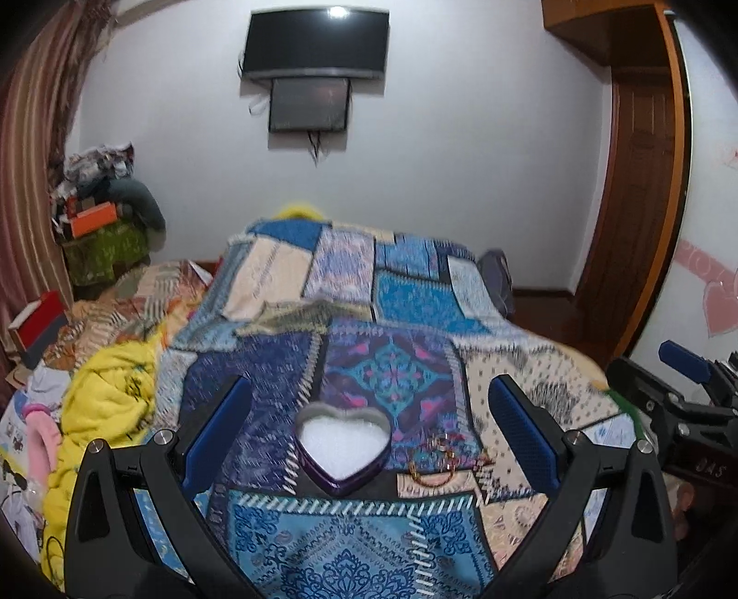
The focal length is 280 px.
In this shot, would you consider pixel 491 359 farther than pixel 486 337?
No

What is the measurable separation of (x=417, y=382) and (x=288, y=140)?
1397 millimetres

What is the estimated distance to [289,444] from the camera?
0.867ft

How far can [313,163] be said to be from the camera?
1.358 meters

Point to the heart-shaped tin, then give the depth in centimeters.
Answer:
[342,449], 24.3 centimeters

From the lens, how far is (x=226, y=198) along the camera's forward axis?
1372 mm

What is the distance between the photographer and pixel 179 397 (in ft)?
1.071

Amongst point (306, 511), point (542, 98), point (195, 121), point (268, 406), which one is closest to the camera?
point (306, 511)

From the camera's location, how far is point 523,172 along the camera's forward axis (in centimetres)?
147.8

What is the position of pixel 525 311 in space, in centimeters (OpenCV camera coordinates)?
(109.0, 10.0, 178.6)

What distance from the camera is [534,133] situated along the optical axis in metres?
1.350

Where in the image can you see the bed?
(369, 544)

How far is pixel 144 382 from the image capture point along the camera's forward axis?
365mm

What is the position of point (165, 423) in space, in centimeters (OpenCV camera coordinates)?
(-29.6, 18.3, 30.0)

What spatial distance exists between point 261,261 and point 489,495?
2.210 ft

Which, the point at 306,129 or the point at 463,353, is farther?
the point at 306,129

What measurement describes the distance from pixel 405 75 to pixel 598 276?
1865 millimetres

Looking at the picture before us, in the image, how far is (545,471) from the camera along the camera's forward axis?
2.40 inches

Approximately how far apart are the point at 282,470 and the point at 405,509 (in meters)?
0.127
